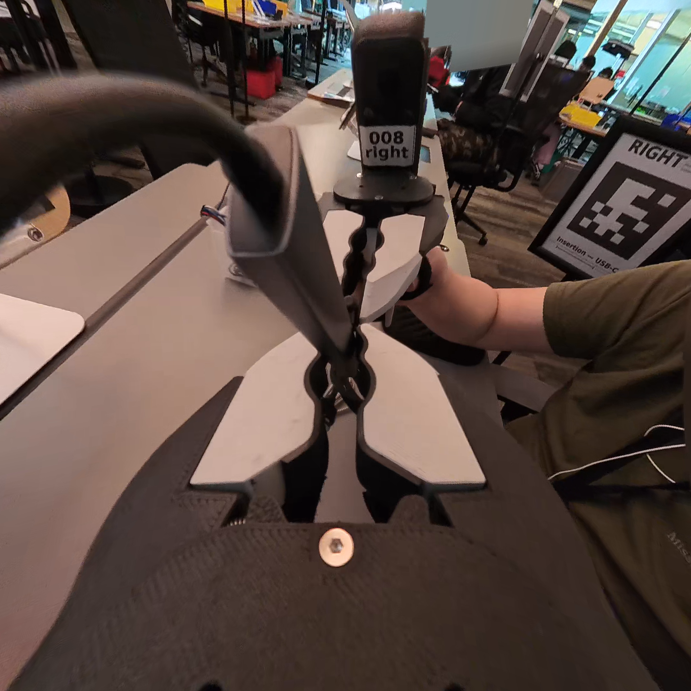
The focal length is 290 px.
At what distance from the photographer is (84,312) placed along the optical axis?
1.307 ft

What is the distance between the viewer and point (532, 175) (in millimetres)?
3975

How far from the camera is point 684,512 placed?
0.265 meters

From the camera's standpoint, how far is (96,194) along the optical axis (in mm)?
1621

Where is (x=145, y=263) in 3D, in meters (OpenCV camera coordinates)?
(-0.334, -0.137, 0.484)

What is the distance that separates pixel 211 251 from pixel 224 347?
232 millimetres

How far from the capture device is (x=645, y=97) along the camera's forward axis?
436.3cm

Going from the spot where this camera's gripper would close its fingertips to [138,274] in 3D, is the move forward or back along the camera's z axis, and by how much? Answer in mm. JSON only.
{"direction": "forward", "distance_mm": 321}

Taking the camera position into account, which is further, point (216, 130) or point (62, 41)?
point (62, 41)

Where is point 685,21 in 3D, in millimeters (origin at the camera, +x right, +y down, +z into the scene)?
(4813, -4594, 4105)

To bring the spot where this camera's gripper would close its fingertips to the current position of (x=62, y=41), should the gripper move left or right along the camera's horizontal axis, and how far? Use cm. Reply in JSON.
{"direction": "left", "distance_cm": 158.0}

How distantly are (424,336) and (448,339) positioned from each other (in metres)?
0.038

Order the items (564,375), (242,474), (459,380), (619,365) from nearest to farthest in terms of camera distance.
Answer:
(242,474) < (619,365) < (459,380) < (564,375)

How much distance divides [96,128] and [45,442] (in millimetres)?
397

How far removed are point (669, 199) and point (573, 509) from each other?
65.0 centimetres

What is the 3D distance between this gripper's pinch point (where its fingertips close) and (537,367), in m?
1.788

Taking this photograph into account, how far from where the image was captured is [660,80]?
4292 millimetres

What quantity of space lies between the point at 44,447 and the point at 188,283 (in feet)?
0.914

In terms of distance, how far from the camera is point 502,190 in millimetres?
2030

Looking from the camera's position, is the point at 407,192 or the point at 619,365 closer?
the point at 407,192

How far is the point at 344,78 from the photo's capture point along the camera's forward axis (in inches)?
82.71

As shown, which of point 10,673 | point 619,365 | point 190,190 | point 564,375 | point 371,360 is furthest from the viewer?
point 564,375

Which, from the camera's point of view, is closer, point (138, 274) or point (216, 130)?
point (216, 130)

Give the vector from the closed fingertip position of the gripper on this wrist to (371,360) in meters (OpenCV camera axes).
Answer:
(0.009, 0.014, -0.043)

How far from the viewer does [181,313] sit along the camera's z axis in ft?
1.422

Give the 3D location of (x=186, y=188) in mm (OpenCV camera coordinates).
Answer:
(-367, -362, 669)

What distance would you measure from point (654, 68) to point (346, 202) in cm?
741.5
